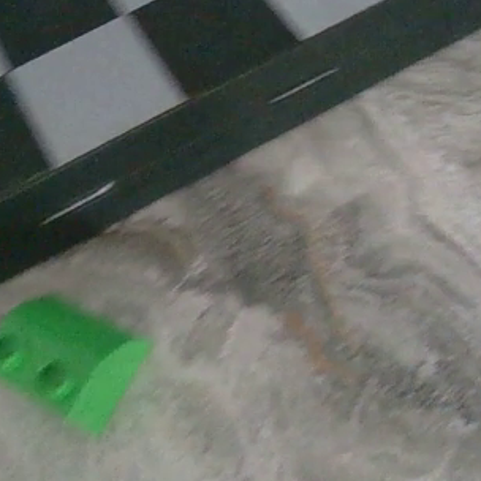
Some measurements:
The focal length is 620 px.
the tiny green block @ (x=64, y=364) measured width:
4.0 cm.
